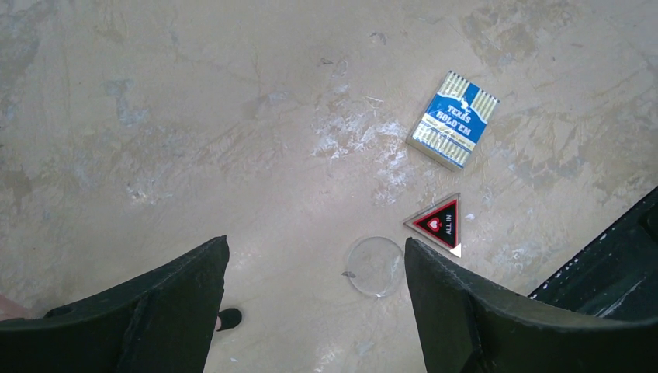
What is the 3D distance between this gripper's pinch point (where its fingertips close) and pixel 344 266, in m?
0.218

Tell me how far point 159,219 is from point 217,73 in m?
0.171

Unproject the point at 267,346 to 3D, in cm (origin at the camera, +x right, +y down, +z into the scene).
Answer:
(-7.0, 16.4, 34.5)

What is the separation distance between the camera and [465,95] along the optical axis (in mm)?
363

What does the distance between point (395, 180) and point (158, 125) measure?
0.266 metres

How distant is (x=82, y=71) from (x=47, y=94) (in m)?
0.043

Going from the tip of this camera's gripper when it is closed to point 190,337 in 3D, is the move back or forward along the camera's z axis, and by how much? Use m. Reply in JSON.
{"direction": "back", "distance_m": 0.042}

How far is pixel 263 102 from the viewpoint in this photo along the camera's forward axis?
370 millimetres

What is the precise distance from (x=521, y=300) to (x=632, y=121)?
1.494 ft

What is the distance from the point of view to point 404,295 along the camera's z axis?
0.359 m

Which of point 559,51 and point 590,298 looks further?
point 559,51

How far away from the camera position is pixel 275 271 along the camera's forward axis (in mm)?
353

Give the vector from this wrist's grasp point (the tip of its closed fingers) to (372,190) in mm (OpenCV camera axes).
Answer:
(50, -23, 219)

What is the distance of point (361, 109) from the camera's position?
37.6 cm

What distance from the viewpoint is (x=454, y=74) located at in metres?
0.365

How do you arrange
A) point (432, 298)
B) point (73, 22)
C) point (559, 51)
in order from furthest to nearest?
point (559, 51) > point (73, 22) > point (432, 298)

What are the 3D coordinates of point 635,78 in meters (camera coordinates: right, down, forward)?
(0.366, -0.135, 0.401)

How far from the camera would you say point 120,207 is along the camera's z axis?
35.0cm

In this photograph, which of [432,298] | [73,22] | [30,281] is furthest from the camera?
[73,22]

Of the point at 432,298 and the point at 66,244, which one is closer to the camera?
the point at 432,298

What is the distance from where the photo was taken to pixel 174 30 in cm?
37.1

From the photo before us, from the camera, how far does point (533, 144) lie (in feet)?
1.261

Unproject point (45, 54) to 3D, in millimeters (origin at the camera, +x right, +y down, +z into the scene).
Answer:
(-315, -148, 360)

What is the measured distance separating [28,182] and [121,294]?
376mm

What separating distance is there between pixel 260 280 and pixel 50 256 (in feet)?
0.712

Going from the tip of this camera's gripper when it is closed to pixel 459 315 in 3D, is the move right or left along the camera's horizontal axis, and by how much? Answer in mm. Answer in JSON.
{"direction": "right", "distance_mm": 41}
